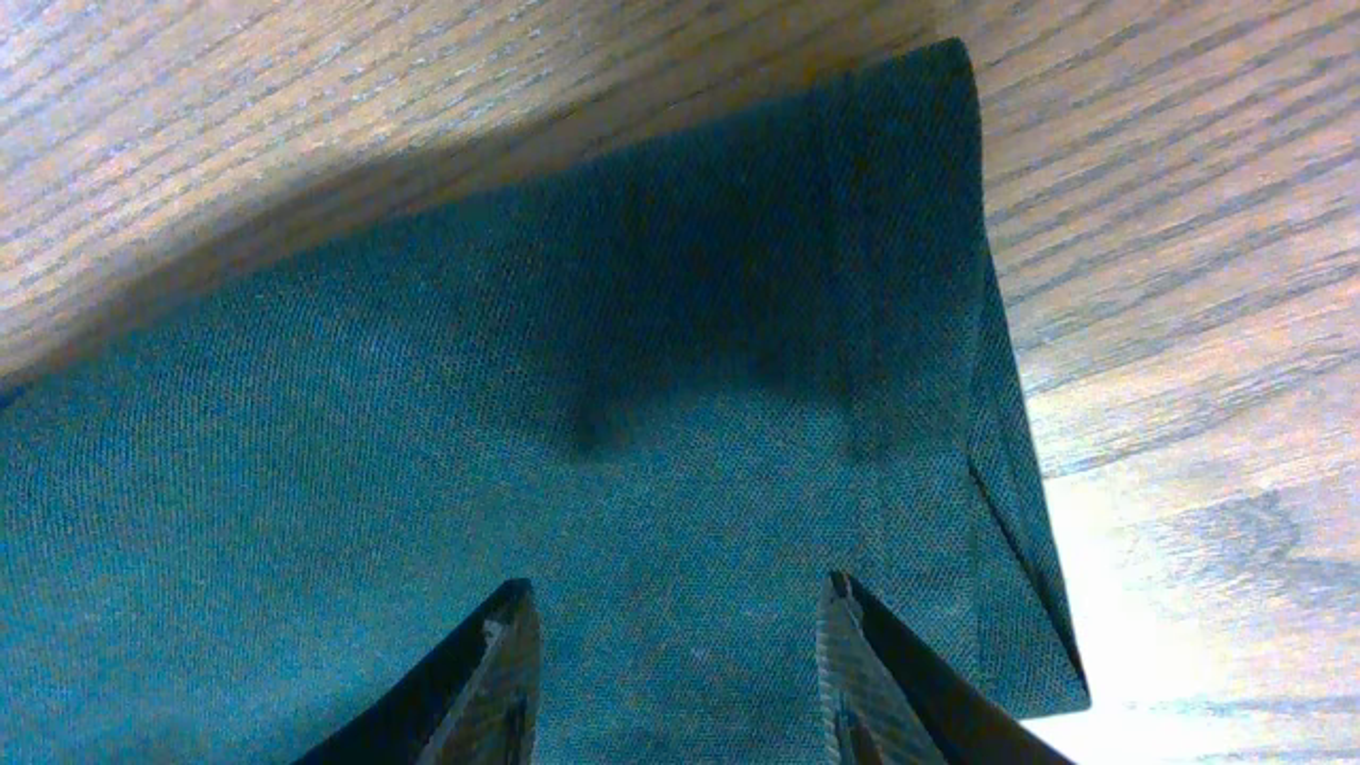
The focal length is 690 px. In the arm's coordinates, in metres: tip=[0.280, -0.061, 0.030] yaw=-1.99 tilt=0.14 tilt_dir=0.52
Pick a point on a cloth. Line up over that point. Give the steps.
Cloth: at (634, 385)
Where the gripper would land: (698, 493)
Error right in the picture ≈ -0.011 m
Error up in the picture ≈ 0.022 m
Picture right, in the arm's axes = (cos(yaw), sin(yaw)) = (cos(-1.99), sin(-1.99)) = (-0.407, -0.913)
Picture up, in the arm's axes = (-sin(yaw), cos(yaw)) = (0.913, -0.407)
Move = error right × picture right + error up × picture up = -0.011 × (-0.407, -0.913) + 0.022 × (0.913, -0.407) = (0.025, 0.001) m
Goal = tip + move = (0.280, -0.061) + (0.025, 0.001) = (0.305, -0.060) m
Distance to move = √(0.025² + 0.001²) = 0.025 m
Lined up to begin with (within 0.02 m)? 0.025 ≥ 0.02, so no
